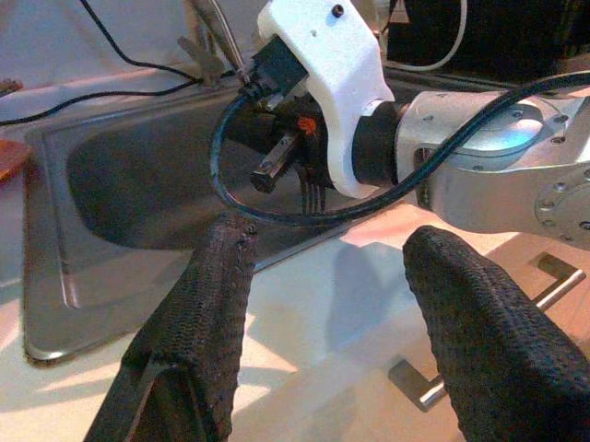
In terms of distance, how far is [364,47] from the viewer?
17.2 centimetres

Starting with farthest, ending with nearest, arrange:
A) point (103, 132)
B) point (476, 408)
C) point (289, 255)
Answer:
point (103, 132), point (289, 255), point (476, 408)

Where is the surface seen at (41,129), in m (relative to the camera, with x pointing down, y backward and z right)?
(-0.121, -0.444, -0.310)

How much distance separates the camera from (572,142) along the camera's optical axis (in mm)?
140

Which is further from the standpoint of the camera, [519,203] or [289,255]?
[289,255]

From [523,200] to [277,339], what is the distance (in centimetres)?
12.5

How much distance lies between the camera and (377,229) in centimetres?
24.5

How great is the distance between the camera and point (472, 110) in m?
0.159

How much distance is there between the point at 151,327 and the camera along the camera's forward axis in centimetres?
6.5

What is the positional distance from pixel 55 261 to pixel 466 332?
0.241m

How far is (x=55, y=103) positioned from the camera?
49.5 cm

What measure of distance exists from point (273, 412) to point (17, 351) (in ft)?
0.409

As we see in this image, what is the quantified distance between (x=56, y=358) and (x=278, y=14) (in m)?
0.179

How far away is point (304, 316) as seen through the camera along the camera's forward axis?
0.190 meters

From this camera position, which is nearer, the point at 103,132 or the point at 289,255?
the point at 289,255

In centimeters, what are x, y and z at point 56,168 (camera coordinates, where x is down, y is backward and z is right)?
(-6.1, -36.2, -23.8)

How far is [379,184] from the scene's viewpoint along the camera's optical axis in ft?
0.642

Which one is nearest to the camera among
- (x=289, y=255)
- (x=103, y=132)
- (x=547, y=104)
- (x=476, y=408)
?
(x=476, y=408)

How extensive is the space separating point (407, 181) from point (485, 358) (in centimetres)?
10.6

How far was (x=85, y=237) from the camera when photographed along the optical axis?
0.252m

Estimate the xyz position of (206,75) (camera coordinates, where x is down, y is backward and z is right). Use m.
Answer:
(-0.224, -0.538, -0.135)

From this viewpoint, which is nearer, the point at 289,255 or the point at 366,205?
the point at 366,205
